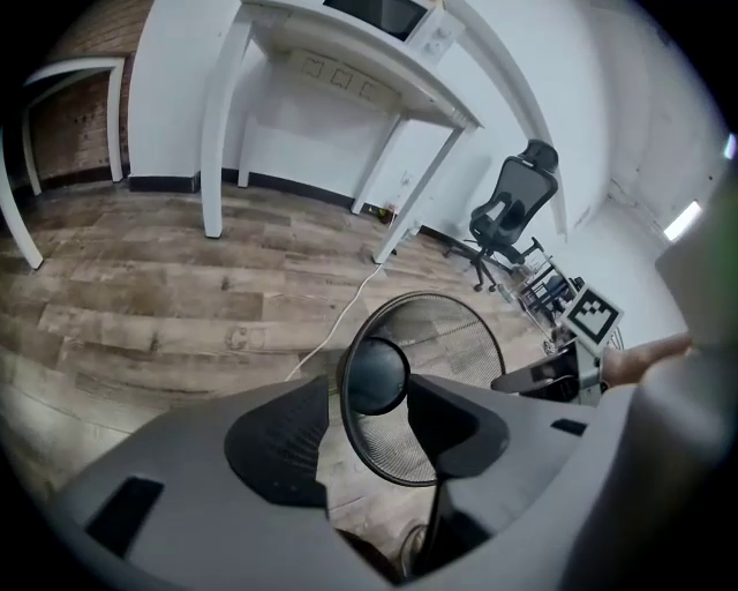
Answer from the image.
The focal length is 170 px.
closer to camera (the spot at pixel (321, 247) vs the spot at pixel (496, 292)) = spot at pixel (321, 247)
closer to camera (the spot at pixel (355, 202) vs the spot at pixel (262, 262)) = spot at pixel (262, 262)
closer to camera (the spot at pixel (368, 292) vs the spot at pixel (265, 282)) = spot at pixel (265, 282)
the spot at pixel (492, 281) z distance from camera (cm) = 149.4
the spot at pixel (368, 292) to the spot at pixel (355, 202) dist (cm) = 72.5
